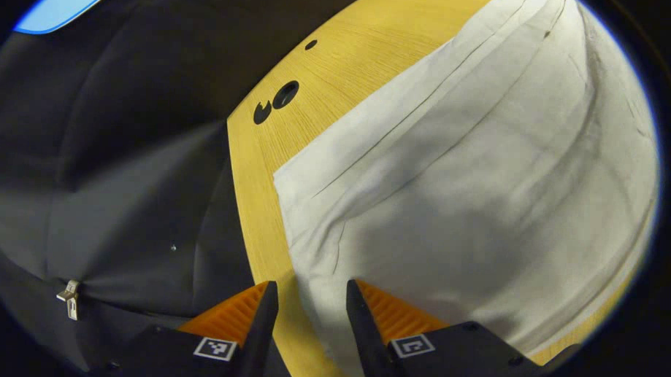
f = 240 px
The spot at column 237, row 183 appears at a camera distance of 30.5 cm.
The spot at column 247, row 152 has a depth from the camera of 32.3 cm.
Along the camera's viewing axis, the spot at column 340, row 142 is 21.0 cm out.
Relative to the camera, the spot at column 474, row 168 is deeper than the spot at column 454, row 295 by 2.0 cm.
